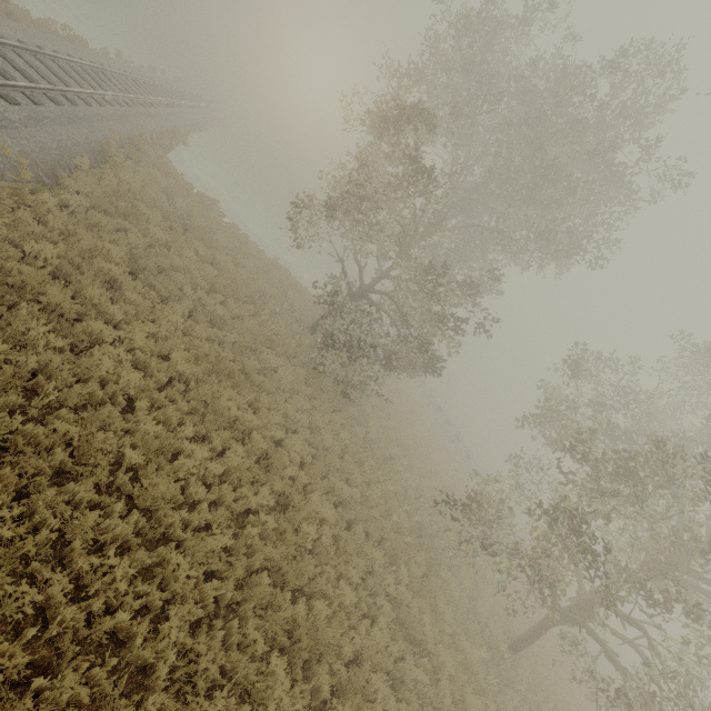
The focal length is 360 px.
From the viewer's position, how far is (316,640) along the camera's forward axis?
6.73 meters

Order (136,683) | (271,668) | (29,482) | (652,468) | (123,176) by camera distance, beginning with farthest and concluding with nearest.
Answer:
(123,176) → (652,468) → (271,668) → (29,482) → (136,683)

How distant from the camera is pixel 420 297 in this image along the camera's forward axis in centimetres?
1498

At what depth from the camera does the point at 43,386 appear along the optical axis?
6.00 m

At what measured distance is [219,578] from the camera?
21.0 ft

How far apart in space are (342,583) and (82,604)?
17.5ft

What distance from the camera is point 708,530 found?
1226 cm

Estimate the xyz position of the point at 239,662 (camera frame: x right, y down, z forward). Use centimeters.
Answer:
(-180, 476, 550)

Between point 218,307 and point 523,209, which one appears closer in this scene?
point 218,307

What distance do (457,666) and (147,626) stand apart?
905cm

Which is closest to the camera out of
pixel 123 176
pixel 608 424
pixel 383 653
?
pixel 383 653

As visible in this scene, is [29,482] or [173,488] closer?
[29,482]

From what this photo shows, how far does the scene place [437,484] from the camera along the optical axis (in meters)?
20.0

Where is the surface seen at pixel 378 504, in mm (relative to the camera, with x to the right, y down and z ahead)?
(801, 5254, 12500)

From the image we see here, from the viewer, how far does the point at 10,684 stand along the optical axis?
3.79 meters

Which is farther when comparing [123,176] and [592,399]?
[592,399]

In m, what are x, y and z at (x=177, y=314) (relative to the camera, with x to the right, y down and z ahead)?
(-5.17, -1.18, 10.30)

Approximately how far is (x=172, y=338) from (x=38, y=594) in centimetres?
576

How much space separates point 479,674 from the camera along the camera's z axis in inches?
384

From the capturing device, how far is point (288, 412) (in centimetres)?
1186

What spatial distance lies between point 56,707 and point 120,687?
27.0 inches
